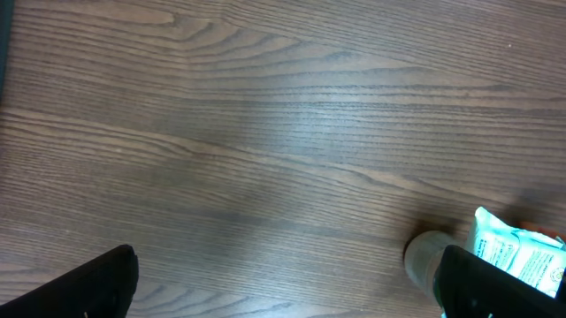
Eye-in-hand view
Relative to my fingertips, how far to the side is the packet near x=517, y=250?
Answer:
Around 18.1 centimetres to the right.
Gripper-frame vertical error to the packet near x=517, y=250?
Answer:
It's 8.7 centimetres down in the gripper's frame.
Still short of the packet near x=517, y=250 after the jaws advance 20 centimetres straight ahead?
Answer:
nope
